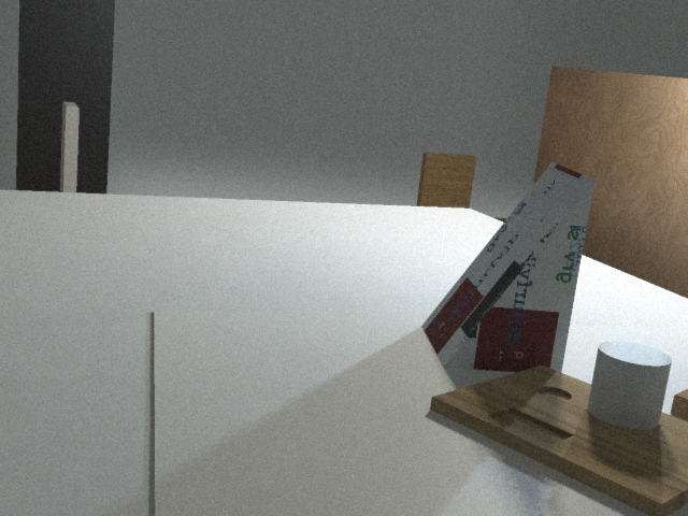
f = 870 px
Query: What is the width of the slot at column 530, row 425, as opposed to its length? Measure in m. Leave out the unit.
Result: 0.03
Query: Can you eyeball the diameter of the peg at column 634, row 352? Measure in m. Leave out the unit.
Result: 0.05
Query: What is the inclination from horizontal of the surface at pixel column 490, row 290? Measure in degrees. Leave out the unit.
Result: 59
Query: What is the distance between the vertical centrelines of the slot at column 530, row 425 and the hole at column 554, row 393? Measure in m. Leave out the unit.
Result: 0.07
